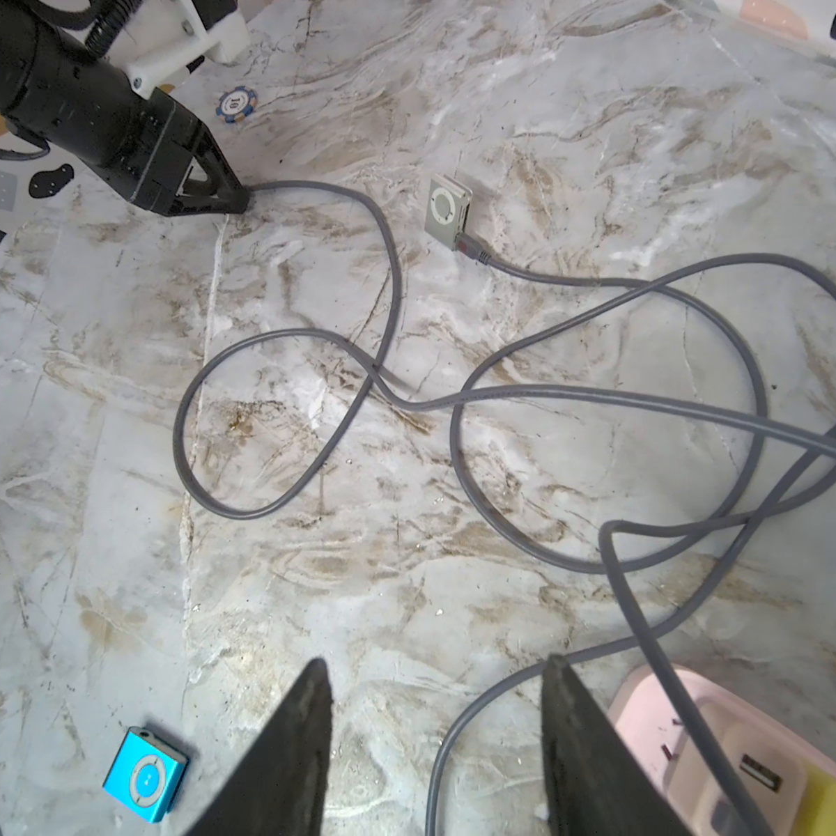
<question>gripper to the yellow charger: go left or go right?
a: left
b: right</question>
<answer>b: right</answer>
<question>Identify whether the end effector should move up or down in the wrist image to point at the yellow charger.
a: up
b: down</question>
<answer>b: down</answer>
